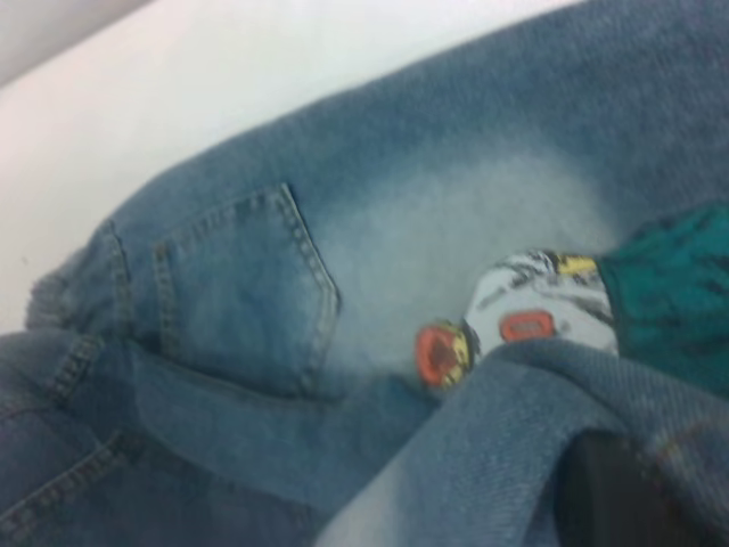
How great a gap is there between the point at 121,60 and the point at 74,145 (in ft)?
0.268

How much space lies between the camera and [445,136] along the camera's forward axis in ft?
1.053

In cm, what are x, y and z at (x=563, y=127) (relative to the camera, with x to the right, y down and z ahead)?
(8.6, -6.4, 29.1)

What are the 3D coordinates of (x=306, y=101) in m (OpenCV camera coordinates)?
(-0.027, -0.095, 0.369)

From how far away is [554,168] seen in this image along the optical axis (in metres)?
0.291

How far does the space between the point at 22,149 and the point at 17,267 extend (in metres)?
0.103

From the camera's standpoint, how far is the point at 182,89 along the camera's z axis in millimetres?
450

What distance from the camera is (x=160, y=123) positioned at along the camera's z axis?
463 millimetres

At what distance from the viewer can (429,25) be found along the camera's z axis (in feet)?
1.061

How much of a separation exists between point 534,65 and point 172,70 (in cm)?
25.8

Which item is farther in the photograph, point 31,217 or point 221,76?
point 31,217

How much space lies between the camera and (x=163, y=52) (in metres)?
0.469

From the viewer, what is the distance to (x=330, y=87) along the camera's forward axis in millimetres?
358

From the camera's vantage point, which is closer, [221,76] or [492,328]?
[492,328]

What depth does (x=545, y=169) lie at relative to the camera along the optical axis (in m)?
0.293

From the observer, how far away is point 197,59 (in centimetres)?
44.1

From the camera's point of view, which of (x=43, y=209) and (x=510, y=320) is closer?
(x=510, y=320)

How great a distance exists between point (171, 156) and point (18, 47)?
0.772 ft

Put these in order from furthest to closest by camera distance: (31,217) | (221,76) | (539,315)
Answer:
(31,217), (221,76), (539,315)

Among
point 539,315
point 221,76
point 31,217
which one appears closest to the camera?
point 539,315

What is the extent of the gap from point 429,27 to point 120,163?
266mm

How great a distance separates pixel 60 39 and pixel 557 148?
44.8 centimetres

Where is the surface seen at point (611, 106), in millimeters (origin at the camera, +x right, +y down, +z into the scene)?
(102, -70, 282)
